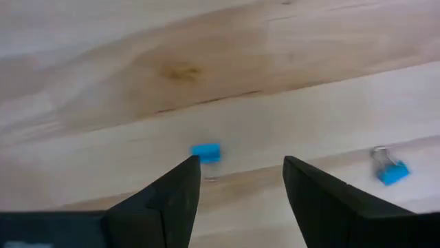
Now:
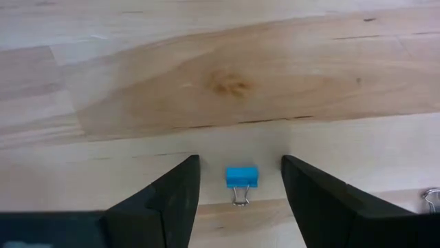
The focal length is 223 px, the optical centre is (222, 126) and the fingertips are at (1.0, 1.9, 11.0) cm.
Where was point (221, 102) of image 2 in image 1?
[178, 88]
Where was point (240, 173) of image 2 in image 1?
[205, 150]
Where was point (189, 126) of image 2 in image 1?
[154, 111]
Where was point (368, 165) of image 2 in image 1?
[316, 131]
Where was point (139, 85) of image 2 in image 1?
[106, 81]
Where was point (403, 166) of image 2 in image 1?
[347, 129]
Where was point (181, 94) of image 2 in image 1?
[143, 83]
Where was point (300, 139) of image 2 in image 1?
[252, 113]
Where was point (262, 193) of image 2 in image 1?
[228, 168]
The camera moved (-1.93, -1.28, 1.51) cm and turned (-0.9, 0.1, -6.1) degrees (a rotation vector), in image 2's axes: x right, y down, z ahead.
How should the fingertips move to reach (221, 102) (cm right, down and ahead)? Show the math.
In image 1: (178, 88)
Lens distortion: small
Corrected for the turn = (178, 88) rotated by (0.9, -0.1, 6.1) degrees = (182, 80)
Parallax in x = 182 - 221 = -39 px
Pixels from centre = 182 - 222 = -40 px
Depth = (focal length * move right - pixels from centre * move ahead) / parallax = (223 * (-1.93) - (-40) * 1.51) / (-39) = (-430.39 - (-60.4)) / (-39) = -369.99 / (-39) = 9.5 cm
Right of the camera = (x - centre x) * depth / focal length = (221 - 222) * 9.5 / 223 = 0.0 cm
Down from the camera = (y - centre y) * depth / focal length = (102 - 126) * 9.5 / 223 = -1.0 cm
Offset = (right, down, depth) - fingertips = (0.0, -1.0, 9.5) - (1.0, 1.9, 11.0) = (-1.0, -2.9, -1.5) cm
Between the fingers? no
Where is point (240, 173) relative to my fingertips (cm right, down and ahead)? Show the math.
In image 1: (205, 150)
Lens distortion: small
Corrected for the turn = (205, 150) rotated by (0.9, -0.1, 6.1) degrees = (202, 145)
Parallax in x = 202 - 240 = -38 px
Pixels from centre = 202 - 222 = -20 px
Depth = (focal length * move right - pixels from centre * move ahead) / parallax = (223 * (-1.93) - (-20) * 1.51) / (-38) = (-430.39 - (-30.2)) / (-38) = -400.19 / (-38) = 10.5 cm
Right of the camera = (x - centre x) * depth / focal length = (240 - 222) * 10.5 / 223 = 0.8 cm
Down from the camera = (y - centre y) * depth / focal length = (173 - 126) * 10.5 / 223 = 2.2 cm
Offset = (right, down, depth) - fingertips = (0.8, 2.2, 10.5) - (1.0, 1.9, 11.0) = (-0.2, 0.3, -0.5) cm
Between the fingers? yes
